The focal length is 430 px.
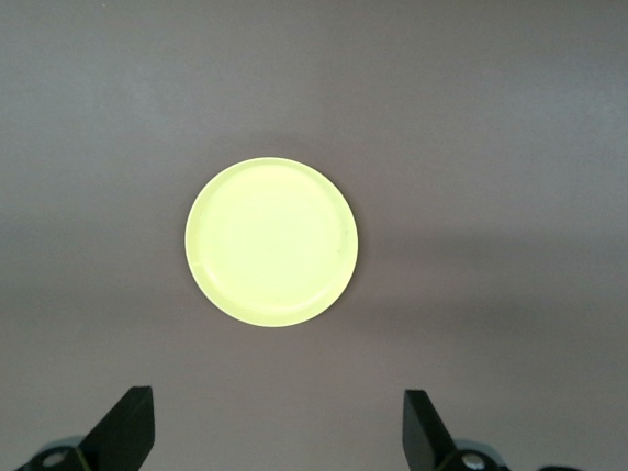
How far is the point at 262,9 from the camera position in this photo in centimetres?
43.7

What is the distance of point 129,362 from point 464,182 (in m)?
0.440

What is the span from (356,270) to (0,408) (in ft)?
1.560

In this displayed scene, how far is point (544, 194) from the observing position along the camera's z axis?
455 millimetres

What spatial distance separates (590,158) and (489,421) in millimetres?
315

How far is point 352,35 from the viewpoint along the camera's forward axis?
438mm

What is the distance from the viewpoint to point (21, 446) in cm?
52.6

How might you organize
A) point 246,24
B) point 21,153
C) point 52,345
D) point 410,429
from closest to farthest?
point 410,429 < point 246,24 < point 21,153 < point 52,345

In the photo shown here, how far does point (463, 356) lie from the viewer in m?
0.485

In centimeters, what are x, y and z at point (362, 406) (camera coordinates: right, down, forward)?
(5.8, 20.4, 50.0)

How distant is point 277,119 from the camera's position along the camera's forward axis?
453 mm

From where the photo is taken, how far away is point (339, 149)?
456mm

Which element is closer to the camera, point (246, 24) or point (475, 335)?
point (246, 24)

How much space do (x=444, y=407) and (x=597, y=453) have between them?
190 mm

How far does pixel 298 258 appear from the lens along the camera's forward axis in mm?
472

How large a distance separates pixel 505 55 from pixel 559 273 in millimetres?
241

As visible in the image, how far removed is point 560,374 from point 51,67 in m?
0.660

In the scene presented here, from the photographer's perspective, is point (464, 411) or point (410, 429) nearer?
point (410, 429)

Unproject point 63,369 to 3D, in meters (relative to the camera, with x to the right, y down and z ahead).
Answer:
(-0.306, 0.163, 0.508)

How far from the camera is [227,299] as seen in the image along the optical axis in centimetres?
47.9

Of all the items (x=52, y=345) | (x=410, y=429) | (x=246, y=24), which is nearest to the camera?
(x=410, y=429)

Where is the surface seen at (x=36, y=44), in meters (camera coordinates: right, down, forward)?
(-0.295, -0.203, 0.449)

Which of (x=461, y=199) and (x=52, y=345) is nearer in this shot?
(x=461, y=199)
